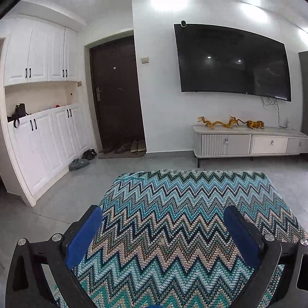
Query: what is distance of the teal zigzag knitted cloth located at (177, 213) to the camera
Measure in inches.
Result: 14.1 in.
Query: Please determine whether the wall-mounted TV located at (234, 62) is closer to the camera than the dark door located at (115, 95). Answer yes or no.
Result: Yes.
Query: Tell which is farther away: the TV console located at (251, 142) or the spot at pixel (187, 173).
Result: The TV console located at (251, 142).
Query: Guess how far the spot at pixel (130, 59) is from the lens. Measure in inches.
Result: 78.1 in.
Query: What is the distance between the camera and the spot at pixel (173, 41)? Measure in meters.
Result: 1.304 m.
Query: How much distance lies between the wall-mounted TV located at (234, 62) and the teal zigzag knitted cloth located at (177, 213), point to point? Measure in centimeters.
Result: 172.2 cm.
